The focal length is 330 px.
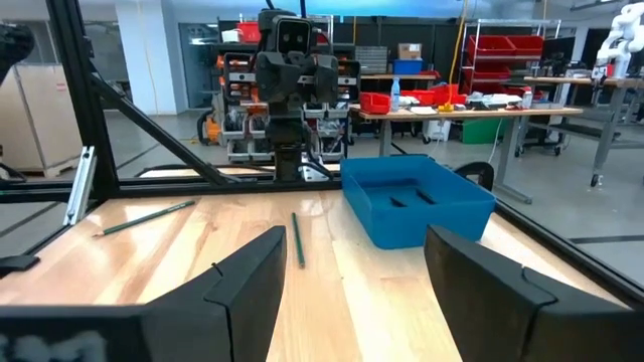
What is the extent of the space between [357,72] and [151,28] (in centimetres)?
537.8

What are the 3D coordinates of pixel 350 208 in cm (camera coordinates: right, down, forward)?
(4.9, 4.7, 59.3)

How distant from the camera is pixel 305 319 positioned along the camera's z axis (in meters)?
0.335

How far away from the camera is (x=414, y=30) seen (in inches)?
168.41

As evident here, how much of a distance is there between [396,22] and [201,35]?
9.459 feet

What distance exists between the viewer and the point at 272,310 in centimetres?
8.7

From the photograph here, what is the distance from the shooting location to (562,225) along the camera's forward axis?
7.633 feet

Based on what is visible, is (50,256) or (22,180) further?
(22,180)

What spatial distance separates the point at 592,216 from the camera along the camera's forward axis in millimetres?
2462

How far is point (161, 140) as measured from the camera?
605 millimetres

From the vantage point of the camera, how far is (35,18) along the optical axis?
13.342 feet

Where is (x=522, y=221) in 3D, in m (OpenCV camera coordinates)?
(0.317, 0.062, 0.515)

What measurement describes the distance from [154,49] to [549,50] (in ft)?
17.306

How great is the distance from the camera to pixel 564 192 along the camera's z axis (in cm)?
291.6

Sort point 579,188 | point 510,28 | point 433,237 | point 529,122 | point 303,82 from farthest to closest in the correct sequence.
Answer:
point 510,28 > point 529,122 > point 579,188 > point 303,82 > point 433,237

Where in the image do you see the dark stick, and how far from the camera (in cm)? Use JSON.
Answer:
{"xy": [298, 238], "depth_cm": 48.9}

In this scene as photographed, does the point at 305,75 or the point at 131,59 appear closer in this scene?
the point at 305,75

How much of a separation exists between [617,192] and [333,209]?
3514 mm
